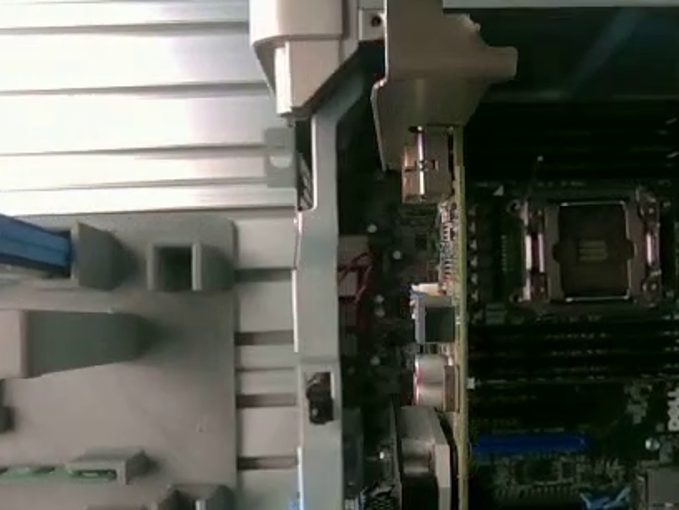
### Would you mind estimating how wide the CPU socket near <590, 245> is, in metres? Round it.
0.08 m.

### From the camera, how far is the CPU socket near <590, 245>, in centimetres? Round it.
40 cm.

